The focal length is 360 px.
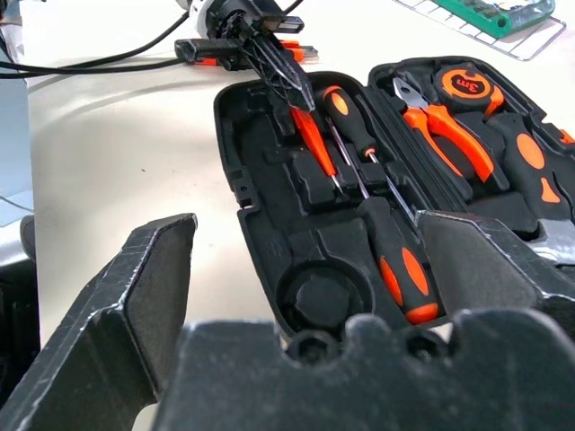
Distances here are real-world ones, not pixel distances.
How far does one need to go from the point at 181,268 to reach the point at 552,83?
0.442m

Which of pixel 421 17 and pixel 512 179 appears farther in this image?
pixel 421 17

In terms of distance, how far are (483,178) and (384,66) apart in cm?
14.1

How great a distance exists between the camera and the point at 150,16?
408 millimetres

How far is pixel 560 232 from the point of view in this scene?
0.235m

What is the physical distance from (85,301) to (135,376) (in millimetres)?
16

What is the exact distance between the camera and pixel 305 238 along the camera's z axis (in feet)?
0.756

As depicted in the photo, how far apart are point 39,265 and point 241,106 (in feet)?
0.629

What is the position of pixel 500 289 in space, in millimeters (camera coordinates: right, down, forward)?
(40, 14, 67)

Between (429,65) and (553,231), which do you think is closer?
(553,231)

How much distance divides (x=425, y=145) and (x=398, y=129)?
2.5cm

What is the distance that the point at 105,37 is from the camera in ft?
1.246

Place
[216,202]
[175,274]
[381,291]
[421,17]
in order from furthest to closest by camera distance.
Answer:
[421,17] > [216,202] > [381,291] > [175,274]

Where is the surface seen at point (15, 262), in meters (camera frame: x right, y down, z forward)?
(-0.258, 0.046, 0.335)

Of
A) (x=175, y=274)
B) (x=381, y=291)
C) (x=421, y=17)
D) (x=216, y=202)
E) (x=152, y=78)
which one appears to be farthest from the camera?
(x=421, y=17)

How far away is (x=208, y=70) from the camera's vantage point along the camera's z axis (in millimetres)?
352

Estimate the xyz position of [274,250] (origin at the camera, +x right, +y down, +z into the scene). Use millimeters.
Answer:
(-7, 22, 220)

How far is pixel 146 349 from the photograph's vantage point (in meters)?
0.063

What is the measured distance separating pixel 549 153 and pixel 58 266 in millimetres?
364

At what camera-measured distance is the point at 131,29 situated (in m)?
0.390

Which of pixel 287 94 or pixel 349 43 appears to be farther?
pixel 349 43

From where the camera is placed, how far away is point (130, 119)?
1.011ft

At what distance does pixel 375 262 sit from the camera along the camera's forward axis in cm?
22.4
